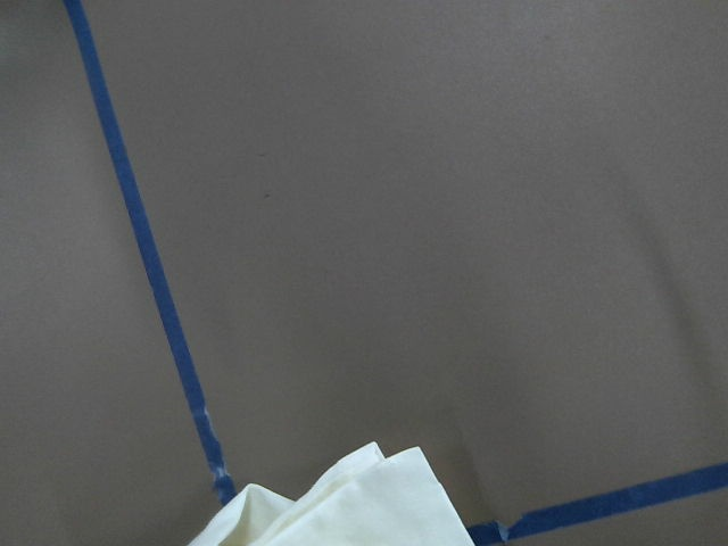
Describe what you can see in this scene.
A plain grey-brown surface fills most of the view, with strips of blue tape running across it. At the bottom edge is part of a pale, cream-coloured item that looks like folded fabric. The rest of the surface is mostly bare.
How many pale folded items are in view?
There is one pale folded item in view.
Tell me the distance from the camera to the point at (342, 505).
Looks like 24.3 cm.
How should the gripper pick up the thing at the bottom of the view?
Pinch it gently by a raised fold or edge and lift slowly, since it looks soft and thin.
